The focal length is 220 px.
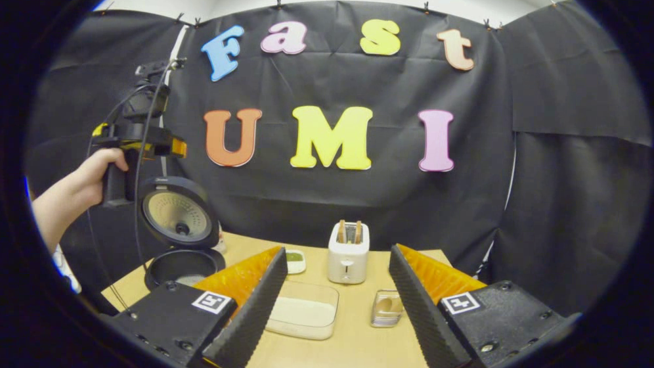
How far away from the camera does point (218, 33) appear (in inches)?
29.35

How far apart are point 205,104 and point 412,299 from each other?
3.549 feet

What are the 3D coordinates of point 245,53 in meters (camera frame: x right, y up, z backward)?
(-0.425, 0.733, -0.819)

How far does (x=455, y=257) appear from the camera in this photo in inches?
35.48

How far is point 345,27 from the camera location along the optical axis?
76.6 cm

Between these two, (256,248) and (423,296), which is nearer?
(423,296)

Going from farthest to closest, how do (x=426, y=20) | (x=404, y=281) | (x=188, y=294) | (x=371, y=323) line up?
(x=426, y=20)
(x=371, y=323)
(x=404, y=281)
(x=188, y=294)

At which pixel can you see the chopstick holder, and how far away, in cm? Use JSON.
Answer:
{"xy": [385, 310], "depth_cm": 39.7}

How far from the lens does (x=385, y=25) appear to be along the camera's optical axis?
745 millimetres

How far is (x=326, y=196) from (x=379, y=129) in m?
0.41

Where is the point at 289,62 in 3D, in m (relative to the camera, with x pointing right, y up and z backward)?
(-0.186, 0.641, -0.828)

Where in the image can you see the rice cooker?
(180,236)

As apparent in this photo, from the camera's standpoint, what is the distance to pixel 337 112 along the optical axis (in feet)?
2.89

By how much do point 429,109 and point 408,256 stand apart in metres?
0.90

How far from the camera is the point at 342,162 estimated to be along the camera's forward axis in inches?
35.88

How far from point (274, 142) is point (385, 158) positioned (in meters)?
0.49

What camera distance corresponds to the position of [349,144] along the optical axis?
0.90m

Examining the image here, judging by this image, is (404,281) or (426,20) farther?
(426,20)

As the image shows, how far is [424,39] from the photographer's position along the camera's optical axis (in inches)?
28.84
